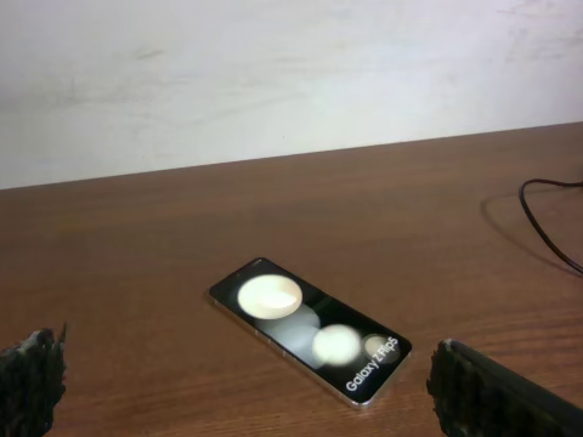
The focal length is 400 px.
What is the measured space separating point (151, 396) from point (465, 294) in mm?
274

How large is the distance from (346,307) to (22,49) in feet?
1.692

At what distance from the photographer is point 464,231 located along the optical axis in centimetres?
44.5

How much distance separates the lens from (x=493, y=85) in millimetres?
654

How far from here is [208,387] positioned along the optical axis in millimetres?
277

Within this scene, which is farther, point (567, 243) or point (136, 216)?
point (136, 216)

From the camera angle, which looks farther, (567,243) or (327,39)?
(327,39)

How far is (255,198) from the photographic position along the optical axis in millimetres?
518

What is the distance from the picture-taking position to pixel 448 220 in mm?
465

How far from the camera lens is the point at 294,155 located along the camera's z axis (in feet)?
2.098

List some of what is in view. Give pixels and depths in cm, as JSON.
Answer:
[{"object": "pale wall", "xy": [228, 84], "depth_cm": 56.3}]

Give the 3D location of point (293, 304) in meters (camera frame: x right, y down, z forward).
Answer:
(0.001, 0.073, 0.340)

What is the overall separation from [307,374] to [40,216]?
41.7 cm

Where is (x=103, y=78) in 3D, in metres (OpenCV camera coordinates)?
(-0.260, -0.194, 0.521)

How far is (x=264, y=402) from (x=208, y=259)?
0.579 ft

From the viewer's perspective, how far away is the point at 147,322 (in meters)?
0.331

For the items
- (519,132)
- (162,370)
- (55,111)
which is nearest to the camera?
(162,370)

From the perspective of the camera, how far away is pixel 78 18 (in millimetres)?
480
